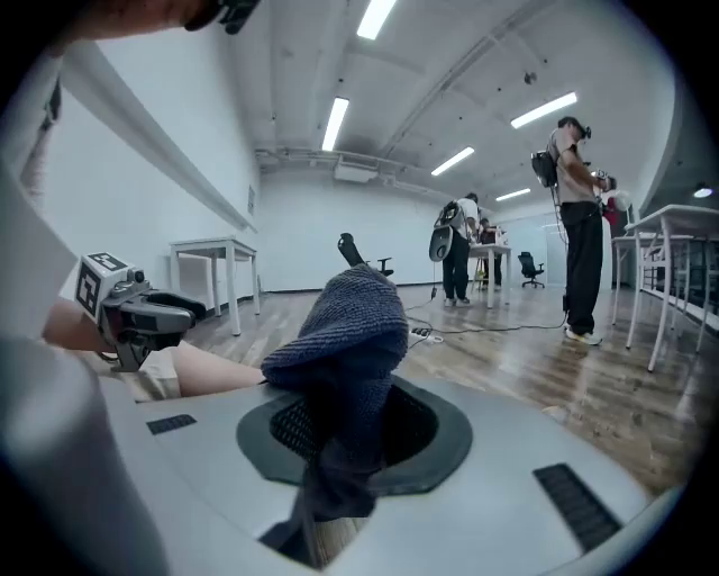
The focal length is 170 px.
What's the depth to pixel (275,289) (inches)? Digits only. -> 141
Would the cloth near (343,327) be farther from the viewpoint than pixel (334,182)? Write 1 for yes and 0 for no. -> 0
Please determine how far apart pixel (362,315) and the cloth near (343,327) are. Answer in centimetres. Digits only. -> 1
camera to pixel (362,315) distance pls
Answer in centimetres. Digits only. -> 7
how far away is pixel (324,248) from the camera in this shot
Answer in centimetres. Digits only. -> 380
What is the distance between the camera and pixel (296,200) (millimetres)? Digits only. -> 3595
